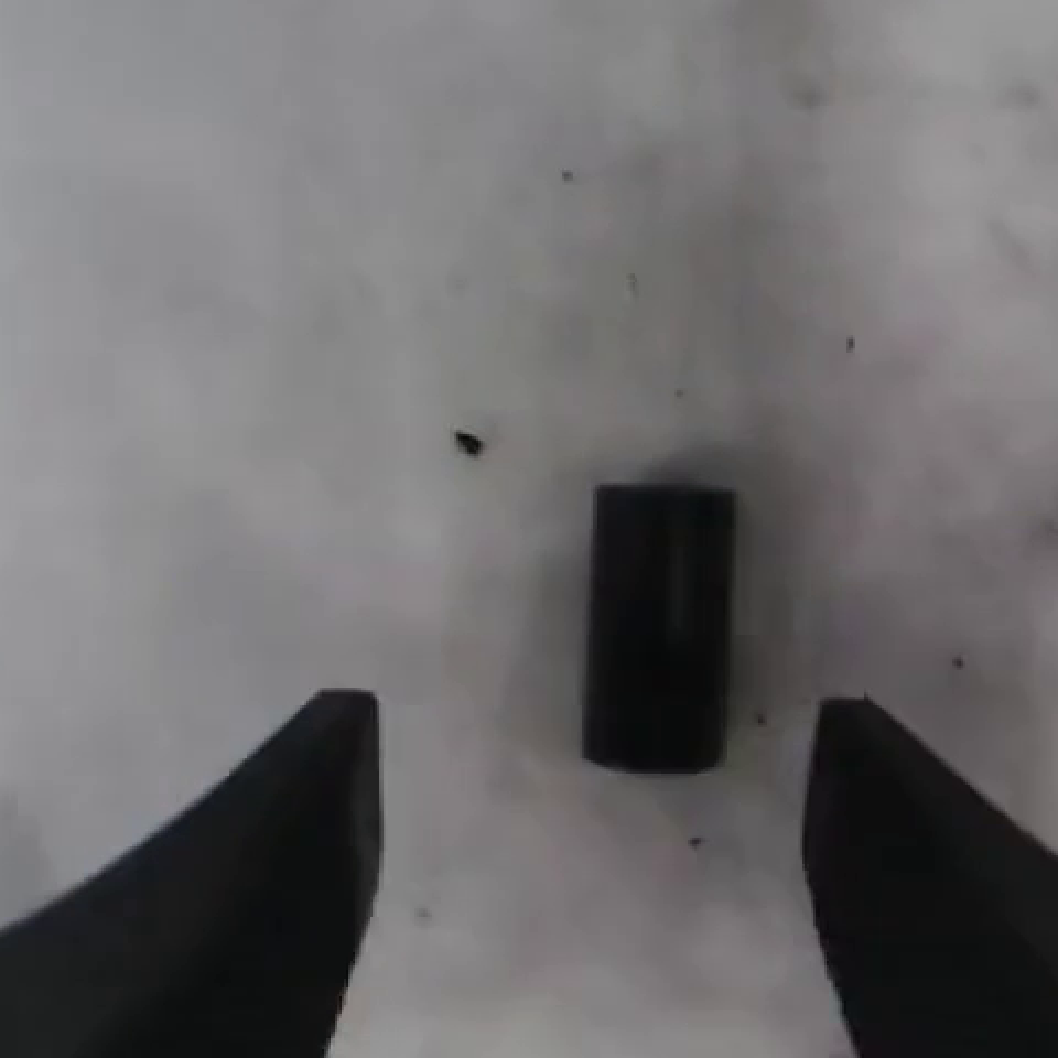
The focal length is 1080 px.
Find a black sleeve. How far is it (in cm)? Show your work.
Pixel: (660, 627)
Opposite edges: (652, 771), (668, 485)
Span in pixels = √((668 − 652)² + (771 − 485)²) = 286 px
Real span ≈ 3.5 cm
Distance from the camera = focal length × real span / span in pixels = 1080 × 3.5 / 286 = 13.2 cm
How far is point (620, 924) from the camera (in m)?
0.148
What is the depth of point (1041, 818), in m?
0.140
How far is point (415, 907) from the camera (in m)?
0.153
